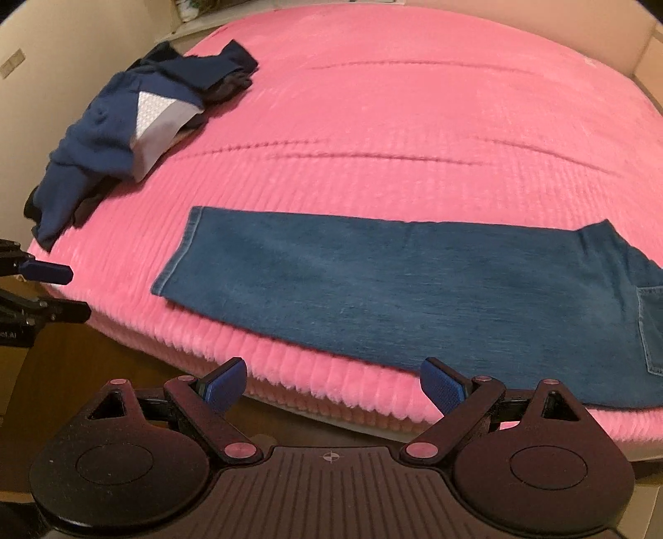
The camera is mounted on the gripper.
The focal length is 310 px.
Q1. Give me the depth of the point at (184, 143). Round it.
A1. 57 centimeters

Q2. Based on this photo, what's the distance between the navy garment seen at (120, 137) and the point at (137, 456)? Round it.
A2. 65 centimeters

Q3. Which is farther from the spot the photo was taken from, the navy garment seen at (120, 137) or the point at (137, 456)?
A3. the navy garment seen at (120, 137)

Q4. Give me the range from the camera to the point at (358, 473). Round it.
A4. 5 centimeters

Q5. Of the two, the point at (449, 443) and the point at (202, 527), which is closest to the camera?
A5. the point at (202, 527)

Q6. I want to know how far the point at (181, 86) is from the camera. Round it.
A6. 51 centimeters

